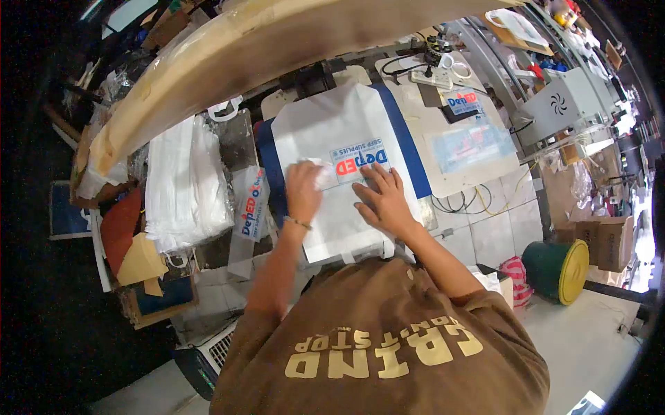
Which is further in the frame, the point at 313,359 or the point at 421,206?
the point at 421,206

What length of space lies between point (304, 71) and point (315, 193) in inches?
17.65

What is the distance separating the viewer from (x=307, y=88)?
591 mm

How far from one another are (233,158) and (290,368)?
0.670 metres

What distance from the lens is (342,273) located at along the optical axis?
49.8 cm

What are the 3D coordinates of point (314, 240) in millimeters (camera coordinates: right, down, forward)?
(-71, 78, 505)

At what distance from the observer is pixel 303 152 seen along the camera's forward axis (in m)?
0.510

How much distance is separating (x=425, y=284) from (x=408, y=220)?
14.1cm

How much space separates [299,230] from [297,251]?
47 mm

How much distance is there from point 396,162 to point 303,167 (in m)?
0.217

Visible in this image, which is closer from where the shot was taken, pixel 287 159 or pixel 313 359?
pixel 313 359

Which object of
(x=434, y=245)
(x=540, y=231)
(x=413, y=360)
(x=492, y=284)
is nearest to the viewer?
(x=413, y=360)

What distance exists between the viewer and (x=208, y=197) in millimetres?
577

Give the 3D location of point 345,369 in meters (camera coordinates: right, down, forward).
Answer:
(0.002, 0.178, 0.186)

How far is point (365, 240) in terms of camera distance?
499 mm

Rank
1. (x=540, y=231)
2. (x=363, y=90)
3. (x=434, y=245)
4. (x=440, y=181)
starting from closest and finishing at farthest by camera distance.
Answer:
(x=434, y=245), (x=363, y=90), (x=440, y=181), (x=540, y=231)

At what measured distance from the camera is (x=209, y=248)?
2.122 feet

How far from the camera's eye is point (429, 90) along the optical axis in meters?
0.607

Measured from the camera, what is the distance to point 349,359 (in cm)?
20.2

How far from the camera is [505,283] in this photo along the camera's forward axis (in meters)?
0.804

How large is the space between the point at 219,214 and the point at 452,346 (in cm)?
67.3

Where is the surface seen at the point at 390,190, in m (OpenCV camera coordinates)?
(0.099, -0.038, 0.449)

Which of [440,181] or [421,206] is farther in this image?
[440,181]
